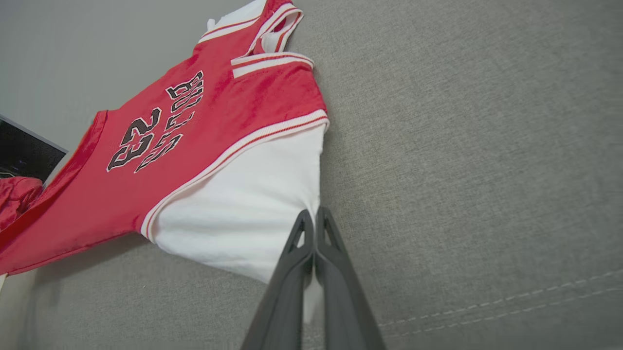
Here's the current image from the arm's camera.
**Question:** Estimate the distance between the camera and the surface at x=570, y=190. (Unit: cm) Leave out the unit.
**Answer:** 10.8

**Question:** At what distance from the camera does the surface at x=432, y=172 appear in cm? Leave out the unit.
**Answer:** 13.7

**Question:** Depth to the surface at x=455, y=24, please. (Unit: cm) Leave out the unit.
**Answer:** 17.0

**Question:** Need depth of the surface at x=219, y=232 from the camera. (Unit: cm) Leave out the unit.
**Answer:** 15.4

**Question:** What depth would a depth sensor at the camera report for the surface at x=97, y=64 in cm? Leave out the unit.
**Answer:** 68.0

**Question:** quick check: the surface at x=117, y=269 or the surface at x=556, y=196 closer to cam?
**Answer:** surface at x=556, y=196

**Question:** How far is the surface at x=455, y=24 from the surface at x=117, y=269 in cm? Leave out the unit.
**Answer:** 34.9

